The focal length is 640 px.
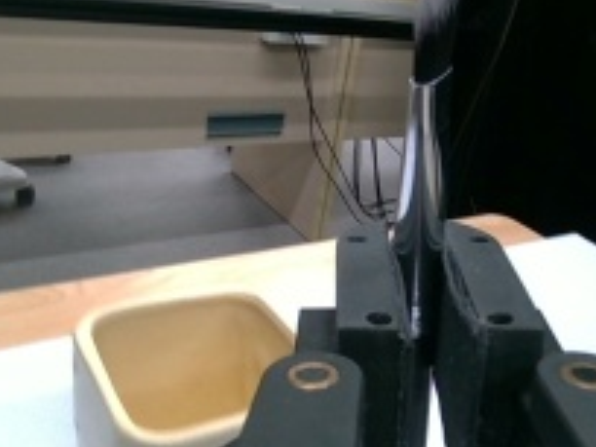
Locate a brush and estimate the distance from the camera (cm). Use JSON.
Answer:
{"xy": [425, 138], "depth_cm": 9.6}

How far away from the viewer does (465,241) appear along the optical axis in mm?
103

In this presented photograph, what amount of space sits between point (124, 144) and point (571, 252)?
114.6 centimetres

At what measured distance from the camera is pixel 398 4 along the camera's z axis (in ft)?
5.104

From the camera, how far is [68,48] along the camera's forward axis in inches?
53.18

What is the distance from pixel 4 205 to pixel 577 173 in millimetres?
1588

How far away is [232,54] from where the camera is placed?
1523 mm

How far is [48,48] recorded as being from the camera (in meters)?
1.331

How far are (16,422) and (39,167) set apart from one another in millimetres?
1979

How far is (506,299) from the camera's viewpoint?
0.268 feet

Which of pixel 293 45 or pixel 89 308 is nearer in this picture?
pixel 89 308

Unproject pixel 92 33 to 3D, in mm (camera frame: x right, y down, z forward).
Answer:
(-421, -391, 1354)

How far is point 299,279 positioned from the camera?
54.2 cm

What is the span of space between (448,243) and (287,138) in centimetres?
164.1

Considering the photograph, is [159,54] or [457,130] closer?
[159,54]

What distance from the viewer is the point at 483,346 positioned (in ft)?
0.249

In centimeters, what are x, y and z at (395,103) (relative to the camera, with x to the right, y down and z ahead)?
(28.7, -34.6, 182.9)

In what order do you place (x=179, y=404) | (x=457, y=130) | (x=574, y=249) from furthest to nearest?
1. (x=457, y=130)
2. (x=574, y=249)
3. (x=179, y=404)
